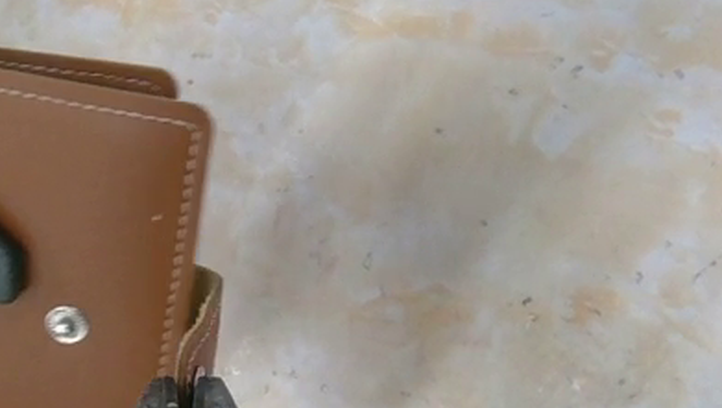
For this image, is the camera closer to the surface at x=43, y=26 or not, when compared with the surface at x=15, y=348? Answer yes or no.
no
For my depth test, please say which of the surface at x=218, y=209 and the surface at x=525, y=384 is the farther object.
the surface at x=218, y=209
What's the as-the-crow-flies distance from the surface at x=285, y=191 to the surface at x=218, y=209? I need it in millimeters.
about 29 millimeters
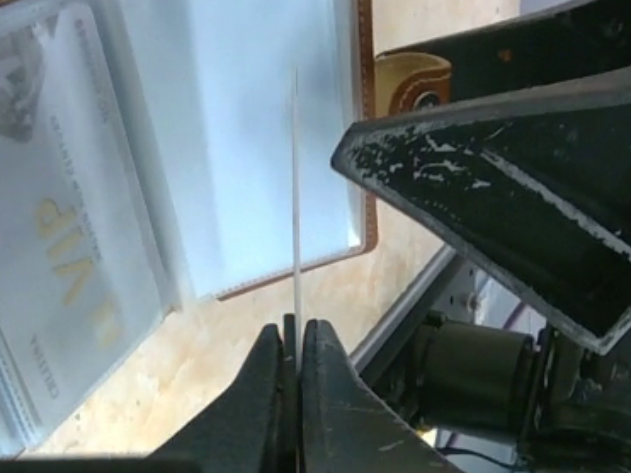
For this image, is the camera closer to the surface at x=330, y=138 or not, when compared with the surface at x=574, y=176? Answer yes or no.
no
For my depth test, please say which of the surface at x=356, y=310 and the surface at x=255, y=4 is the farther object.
the surface at x=356, y=310
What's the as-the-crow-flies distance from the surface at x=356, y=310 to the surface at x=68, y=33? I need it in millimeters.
about 228 millimeters
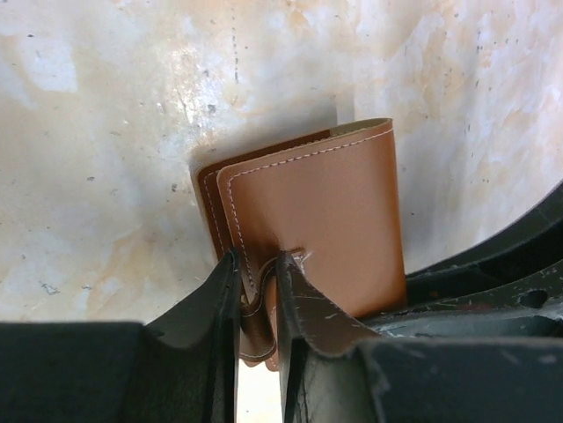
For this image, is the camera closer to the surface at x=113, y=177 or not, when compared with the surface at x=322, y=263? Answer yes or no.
yes
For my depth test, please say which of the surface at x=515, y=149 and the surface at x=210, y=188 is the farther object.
the surface at x=515, y=149
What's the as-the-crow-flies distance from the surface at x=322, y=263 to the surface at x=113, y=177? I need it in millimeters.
about 85 millimeters
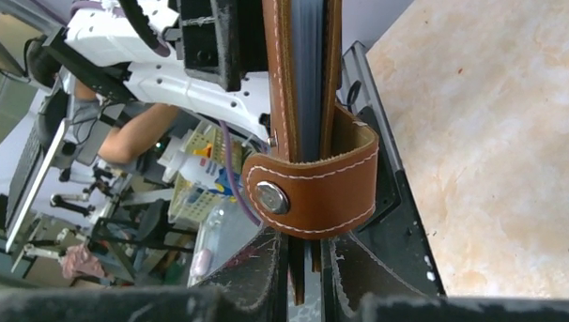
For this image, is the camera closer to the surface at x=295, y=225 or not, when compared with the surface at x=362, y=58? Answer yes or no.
yes
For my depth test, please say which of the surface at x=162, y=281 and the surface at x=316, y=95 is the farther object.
the surface at x=162, y=281
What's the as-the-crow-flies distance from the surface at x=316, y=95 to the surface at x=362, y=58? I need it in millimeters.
about 636 millimeters
